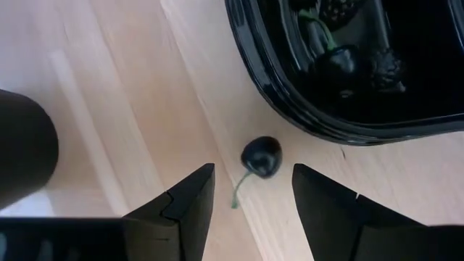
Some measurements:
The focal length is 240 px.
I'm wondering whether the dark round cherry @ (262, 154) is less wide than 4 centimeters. Yes
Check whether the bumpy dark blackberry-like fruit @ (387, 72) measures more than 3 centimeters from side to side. No
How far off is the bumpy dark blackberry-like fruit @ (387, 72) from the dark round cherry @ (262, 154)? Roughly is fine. Looks like 8 centimeters.
